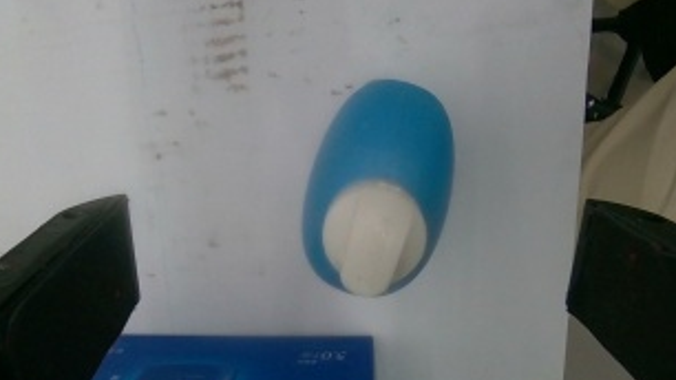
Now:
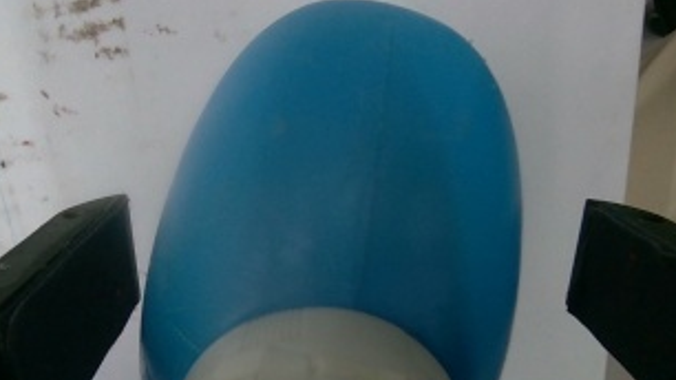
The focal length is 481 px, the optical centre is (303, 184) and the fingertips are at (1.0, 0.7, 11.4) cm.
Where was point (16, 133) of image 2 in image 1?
[169, 137]
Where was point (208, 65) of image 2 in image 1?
[299, 99]
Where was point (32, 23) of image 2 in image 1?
[189, 68]
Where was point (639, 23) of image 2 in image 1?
[583, 83]
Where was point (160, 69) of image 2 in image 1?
[267, 100]
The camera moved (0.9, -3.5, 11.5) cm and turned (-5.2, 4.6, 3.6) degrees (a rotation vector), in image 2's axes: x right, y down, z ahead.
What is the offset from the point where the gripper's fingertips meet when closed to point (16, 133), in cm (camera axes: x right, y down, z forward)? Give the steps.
Same point in image 1: (169, 137)
Lens distortion: small
Corrected for the turn = (169, 137) rotated by (5.2, -4.6, -3.6) degrees = (120, 101)
Disparity in x = 120 - 16 = 104 px
Pixels from centre = 120 - 303 = -183 px
Depth = (focal length * move right - pixels from centre * move ahead) / disparity = (481 * 0.9 - (-183) * 11.5) / 104 = (432.9 - (-2104.5)) / 104 = 2537.4 / 104 = 24.4 cm
Right of the camera = (x - centre x) * depth / focal length = (16 - 303) * 24.4 / 481 = -14.6 cm
Down from the camera = (y - centre y) * depth / focal length = (133 - 184) * 24.4 / 481 = -2.6 cm
Offset = (right, down, depth) - fingertips = (-14.6, -2.6, 24.4) - (1.0, 0.7, 11.4) = (-15.6, -3.3, 13.0) cm
Between the fingers? no
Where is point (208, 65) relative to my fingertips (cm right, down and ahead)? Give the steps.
Same point in image 1: (299, 99)
Lens distortion: small
Corrected for the turn = (299, 99) rotated by (5.2, -4.6, -3.6) degrees = (253, 54)
Disparity in x = 253 - 208 = 45 px
Pixels from centre = 253 - 303 = -50 px
Depth = (focal length * move right - pixels from centre * move ahead) / disparity = (481 * 0.9 - (-50) * 11.5) / 45 = (432.9 - (-575)) / 45 = 1007.9 / 45 = 22.4 cm
Right of the camera = (x - centre x) * depth / focal length = (208 - 303) * 22.4 / 481 = -4.4 cm
Down from the camera = (y - centre y) * depth / focal length = (65 - 184) * 22.4 / 481 = -5.5 cm
Offset = (right, down, depth) - fingertips = (-4.4, -5.5, 22.4) - (1.0, 0.7, 11.4) = (-5.4, -6.2, 11.0) cm
Between the fingers? no
